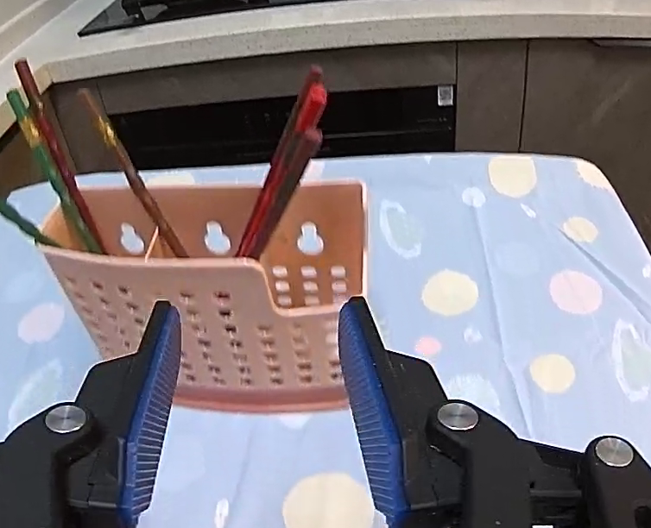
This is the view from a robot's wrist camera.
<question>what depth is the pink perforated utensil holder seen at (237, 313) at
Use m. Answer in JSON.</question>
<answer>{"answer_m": 0.287}</answer>
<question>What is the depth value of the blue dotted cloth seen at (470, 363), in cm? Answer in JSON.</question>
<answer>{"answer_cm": 37.3}</answer>
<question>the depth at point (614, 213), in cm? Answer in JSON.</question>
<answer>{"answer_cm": 47.1}</answer>
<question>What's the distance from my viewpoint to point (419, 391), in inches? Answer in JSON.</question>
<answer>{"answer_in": 3.7}</answer>
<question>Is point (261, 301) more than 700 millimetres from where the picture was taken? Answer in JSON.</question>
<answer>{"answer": false}</answer>
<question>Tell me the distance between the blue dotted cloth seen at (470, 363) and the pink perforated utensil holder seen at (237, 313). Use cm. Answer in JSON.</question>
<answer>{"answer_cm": 18.1}</answer>
